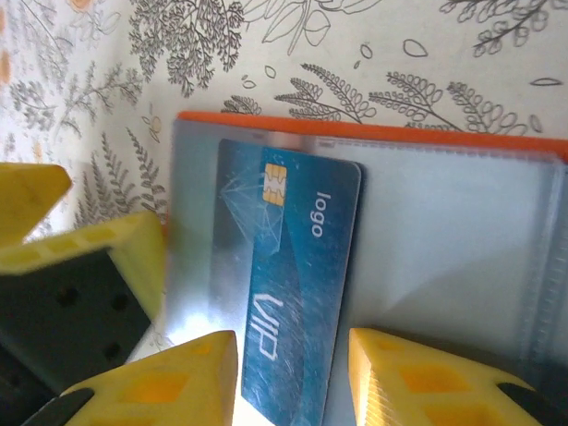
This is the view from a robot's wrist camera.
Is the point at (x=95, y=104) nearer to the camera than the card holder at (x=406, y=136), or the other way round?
the card holder at (x=406, y=136)

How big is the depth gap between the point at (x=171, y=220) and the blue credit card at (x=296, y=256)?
about 2.1 inches

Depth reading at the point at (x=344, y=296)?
about 3.8 inches

